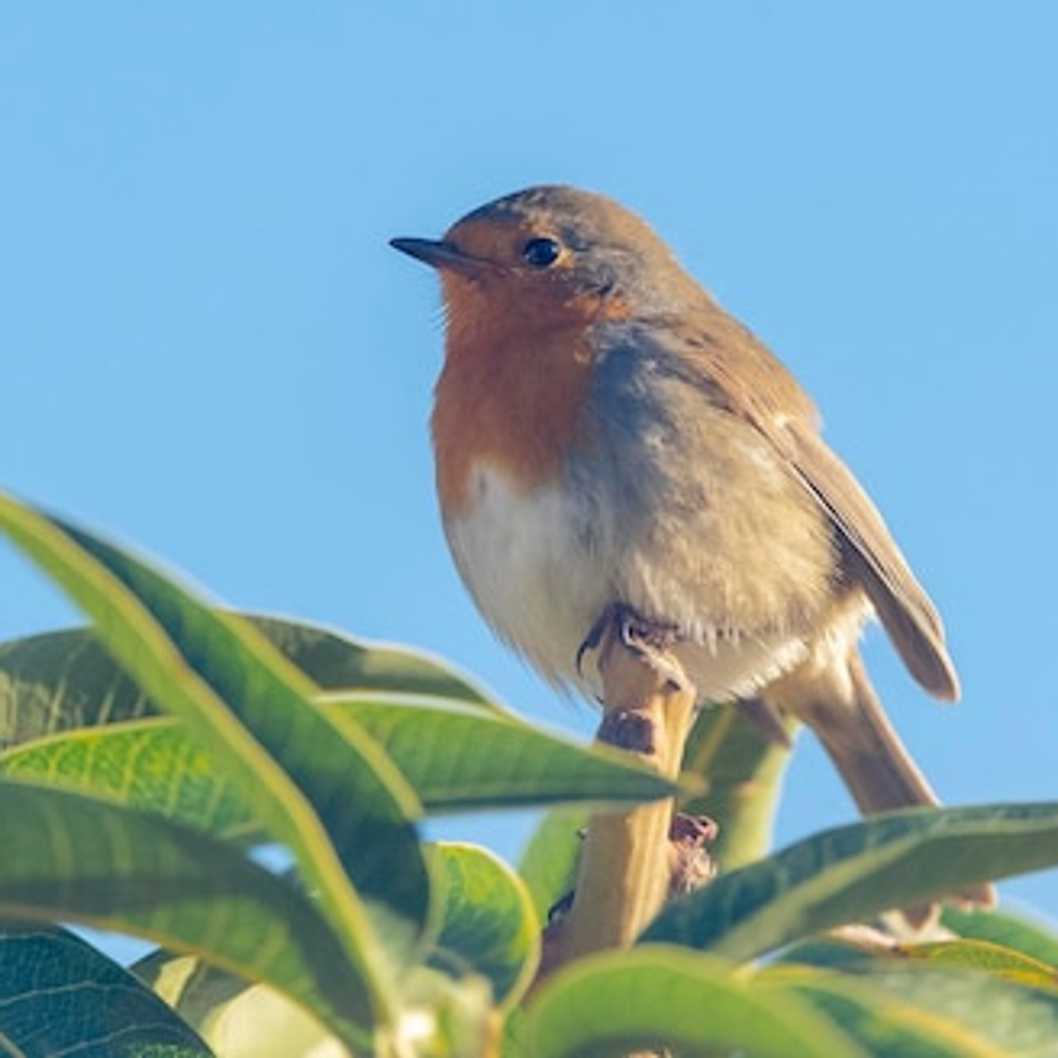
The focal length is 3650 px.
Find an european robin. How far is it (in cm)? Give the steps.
Location: (662, 479)
Edges: (443, 240), (933, 801)
Size in the image = √((933 − 443)² + (801 − 240)²) = 745 px
Real size ≈ 12.0 cm
Distance from the camera = focal length × real size / size in the image = 3650 × 12.0 / 745 = 58.8 cm
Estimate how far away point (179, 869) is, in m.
0.290
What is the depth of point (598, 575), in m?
0.561
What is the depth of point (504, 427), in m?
0.576
